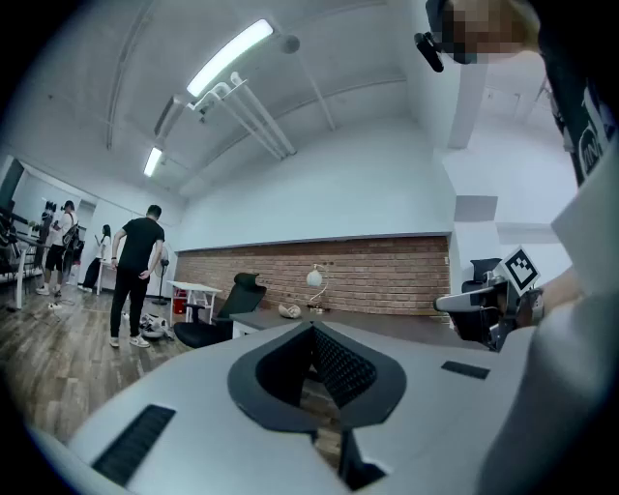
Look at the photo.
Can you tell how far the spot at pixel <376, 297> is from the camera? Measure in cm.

118.2 centimeters.

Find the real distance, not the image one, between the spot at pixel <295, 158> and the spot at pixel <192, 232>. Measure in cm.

293.2 centimeters.

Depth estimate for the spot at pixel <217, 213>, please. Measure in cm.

253.5 centimeters.

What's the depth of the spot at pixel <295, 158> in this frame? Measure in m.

1.928 meters.

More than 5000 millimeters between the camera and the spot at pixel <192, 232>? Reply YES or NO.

NO.

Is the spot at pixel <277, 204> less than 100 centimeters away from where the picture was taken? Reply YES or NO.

NO.

